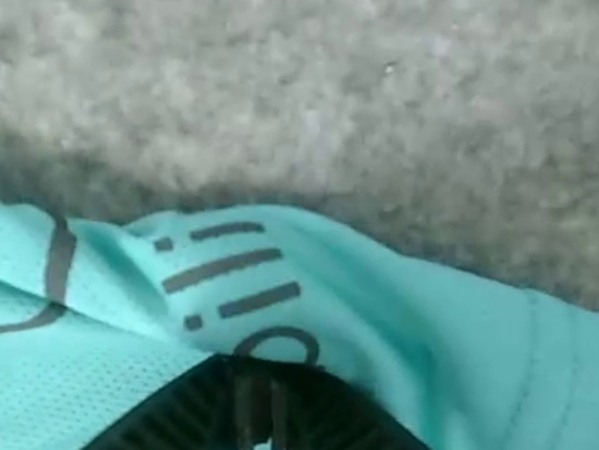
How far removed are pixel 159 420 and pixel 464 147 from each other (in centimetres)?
6.2

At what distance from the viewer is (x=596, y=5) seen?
95 millimetres

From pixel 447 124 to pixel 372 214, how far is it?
1.8 centimetres

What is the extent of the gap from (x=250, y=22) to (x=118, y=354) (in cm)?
5.8

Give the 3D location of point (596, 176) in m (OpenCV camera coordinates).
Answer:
(0.046, -0.007, 0.105)

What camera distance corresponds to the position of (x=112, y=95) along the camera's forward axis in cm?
10.3

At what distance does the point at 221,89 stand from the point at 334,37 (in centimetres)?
1.8

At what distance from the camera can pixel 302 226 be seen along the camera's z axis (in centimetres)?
10.7

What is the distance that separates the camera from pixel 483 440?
115 millimetres

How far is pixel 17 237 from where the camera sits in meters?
0.107

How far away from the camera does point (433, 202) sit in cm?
10.7

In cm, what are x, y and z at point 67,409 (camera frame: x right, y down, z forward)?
(-4.0, 3.2, 11.9)

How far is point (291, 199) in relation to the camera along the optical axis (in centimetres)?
10.8

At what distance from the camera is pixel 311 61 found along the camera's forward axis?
10.0 centimetres

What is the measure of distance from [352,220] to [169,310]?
0.033 meters

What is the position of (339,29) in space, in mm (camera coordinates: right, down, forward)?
(6, -27, 98)

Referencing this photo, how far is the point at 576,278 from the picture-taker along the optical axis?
11.1 centimetres

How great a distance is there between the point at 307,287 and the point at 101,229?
33 mm
